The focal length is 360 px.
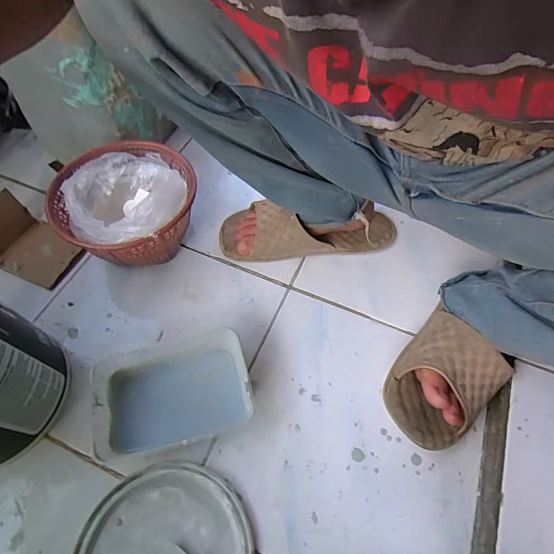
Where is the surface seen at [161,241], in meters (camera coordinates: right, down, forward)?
(-0.152, -0.047, 0.479)

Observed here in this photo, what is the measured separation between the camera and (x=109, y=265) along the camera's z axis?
1.775ft

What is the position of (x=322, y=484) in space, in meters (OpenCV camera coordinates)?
(0.051, 0.230, 0.402)

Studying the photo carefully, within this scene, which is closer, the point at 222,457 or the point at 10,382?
the point at 10,382

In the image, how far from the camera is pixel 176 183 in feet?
1.538

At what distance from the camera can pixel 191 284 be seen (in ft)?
1.733

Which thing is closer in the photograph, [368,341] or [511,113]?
[511,113]

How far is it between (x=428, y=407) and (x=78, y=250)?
531 mm

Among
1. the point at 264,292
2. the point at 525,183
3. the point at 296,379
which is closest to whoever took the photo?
the point at 525,183

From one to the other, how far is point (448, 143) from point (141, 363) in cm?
41.5

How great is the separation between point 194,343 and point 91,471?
0.182 m

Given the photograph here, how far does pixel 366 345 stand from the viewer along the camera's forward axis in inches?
19.10

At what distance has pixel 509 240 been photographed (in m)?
0.313

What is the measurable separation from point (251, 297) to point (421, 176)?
277mm

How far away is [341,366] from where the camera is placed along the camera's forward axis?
1.541 feet

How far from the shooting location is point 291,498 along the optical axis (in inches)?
15.56

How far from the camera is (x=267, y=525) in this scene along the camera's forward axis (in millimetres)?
383

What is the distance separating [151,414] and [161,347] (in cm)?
8.7

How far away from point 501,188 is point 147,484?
0.451m

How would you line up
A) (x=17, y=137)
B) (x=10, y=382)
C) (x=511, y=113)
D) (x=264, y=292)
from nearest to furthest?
(x=511, y=113) < (x=10, y=382) < (x=264, y=292) < (x=17, y=137)

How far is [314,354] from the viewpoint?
47.9cm

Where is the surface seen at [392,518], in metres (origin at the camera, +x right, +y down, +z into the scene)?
(0.122, 0.256, 0.385)
